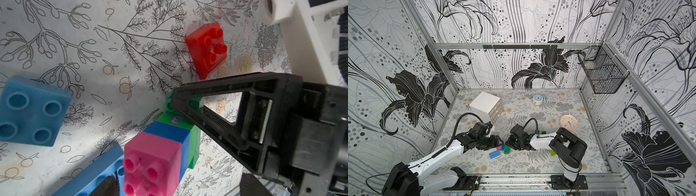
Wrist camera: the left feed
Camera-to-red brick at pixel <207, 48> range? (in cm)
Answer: 16.8 cm
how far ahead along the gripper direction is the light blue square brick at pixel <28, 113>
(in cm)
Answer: 1.9 cm
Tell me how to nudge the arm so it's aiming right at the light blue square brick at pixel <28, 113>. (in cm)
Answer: Left 8.5 cm / up 2.9 cm
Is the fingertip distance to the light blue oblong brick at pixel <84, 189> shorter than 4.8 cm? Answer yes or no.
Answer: No
